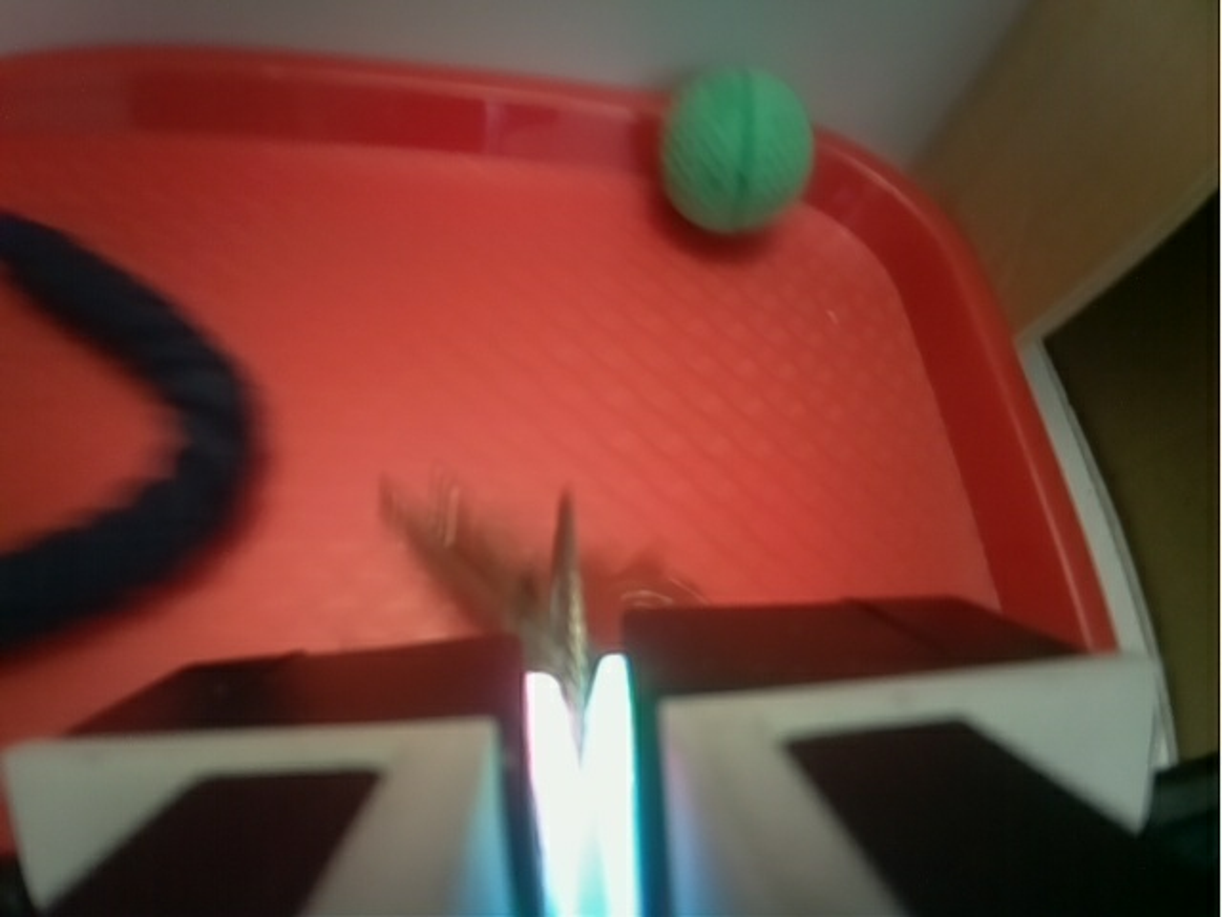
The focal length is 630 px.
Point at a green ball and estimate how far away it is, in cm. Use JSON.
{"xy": [736, 134], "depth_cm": 15.7}
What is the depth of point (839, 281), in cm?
19.1
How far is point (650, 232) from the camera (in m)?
0.19
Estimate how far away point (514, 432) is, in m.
0.15
